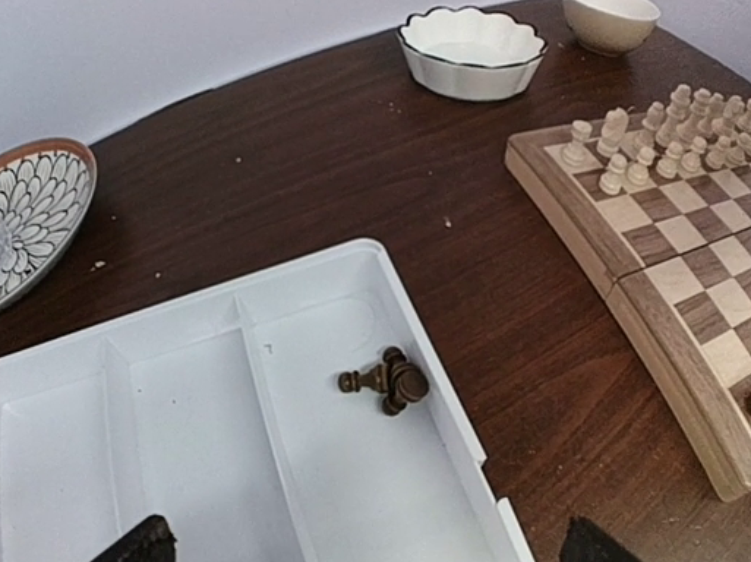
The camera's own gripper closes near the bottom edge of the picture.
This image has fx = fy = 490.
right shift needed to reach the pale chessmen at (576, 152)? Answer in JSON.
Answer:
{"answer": true}
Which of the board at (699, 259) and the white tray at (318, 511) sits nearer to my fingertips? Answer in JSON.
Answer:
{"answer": "white tray"}
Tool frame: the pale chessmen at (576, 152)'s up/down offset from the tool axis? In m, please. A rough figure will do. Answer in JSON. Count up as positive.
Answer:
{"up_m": 0.05}
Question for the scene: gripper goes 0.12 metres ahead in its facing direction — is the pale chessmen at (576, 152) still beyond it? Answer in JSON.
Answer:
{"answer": true}
